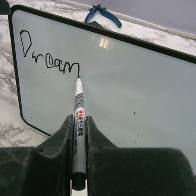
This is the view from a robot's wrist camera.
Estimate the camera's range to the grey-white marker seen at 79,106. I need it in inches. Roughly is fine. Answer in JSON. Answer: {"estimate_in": 6}
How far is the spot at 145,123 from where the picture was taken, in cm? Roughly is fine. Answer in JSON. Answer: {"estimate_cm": 21}
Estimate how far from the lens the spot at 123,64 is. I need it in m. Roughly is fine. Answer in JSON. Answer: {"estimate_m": 0.17}
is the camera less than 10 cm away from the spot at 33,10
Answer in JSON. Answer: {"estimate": false}
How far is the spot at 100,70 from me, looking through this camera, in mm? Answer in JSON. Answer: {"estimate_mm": 186}
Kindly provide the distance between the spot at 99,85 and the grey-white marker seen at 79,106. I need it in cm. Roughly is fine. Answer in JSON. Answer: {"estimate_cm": 6}
